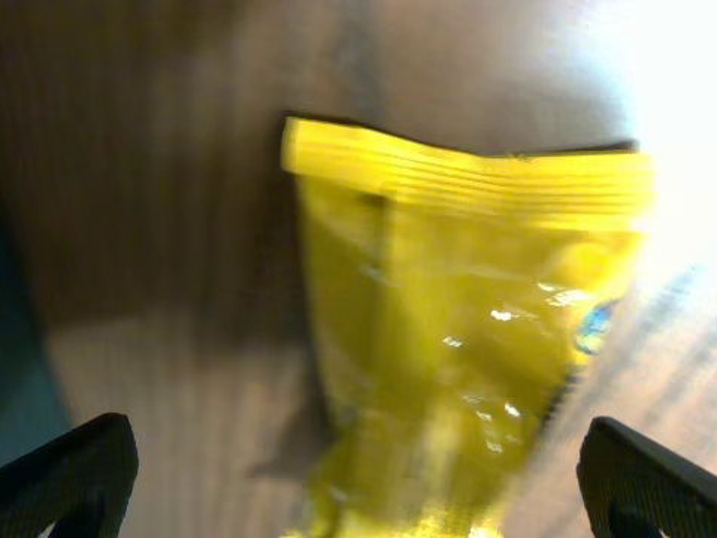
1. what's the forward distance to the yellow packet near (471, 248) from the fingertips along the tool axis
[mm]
14
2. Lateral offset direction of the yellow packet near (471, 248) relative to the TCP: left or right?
right
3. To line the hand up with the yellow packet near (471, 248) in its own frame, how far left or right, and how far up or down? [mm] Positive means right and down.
23, -35
